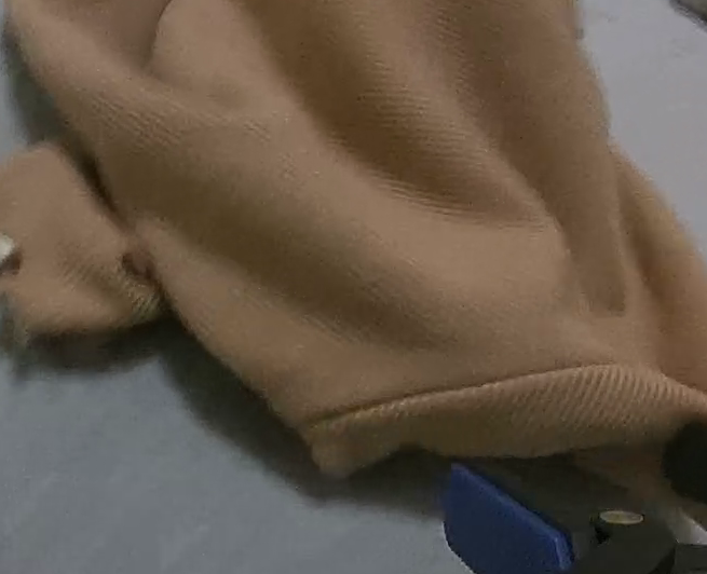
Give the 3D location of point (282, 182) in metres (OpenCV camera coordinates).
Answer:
(-0.017, -0.025, 0.191)

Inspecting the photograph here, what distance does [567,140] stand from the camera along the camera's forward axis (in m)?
0.22

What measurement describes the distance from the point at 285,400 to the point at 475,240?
0.201ft

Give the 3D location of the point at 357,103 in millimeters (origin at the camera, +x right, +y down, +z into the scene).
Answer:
(2, -49, 211)

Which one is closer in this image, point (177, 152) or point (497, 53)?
point (177, 152)

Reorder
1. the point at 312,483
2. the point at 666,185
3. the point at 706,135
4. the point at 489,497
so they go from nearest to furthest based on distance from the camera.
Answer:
the point at 489,497 < the point at 312,483 < the point at 666,185 < the point at 706,135

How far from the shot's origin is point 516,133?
221 mm

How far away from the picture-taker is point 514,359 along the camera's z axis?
0.603 ft

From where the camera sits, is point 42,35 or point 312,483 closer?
point 312,483

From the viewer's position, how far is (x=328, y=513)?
193 mm

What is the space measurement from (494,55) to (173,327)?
0.12 m

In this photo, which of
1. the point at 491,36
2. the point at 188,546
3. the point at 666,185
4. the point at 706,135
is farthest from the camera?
the point at 706,135

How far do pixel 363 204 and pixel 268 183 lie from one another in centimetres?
2.4

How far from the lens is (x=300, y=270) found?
0.19 metres

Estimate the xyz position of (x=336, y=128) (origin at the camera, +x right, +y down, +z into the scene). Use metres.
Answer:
(-0.004, -0.042, 0.213)

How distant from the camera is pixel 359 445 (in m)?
0.19

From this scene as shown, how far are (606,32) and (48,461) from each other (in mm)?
443

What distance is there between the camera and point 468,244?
198mm

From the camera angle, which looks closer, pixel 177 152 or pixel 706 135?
pixel 177 152

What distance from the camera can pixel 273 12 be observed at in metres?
0.22

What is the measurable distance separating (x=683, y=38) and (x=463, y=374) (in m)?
0.47

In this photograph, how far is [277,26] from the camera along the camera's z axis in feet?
0.73
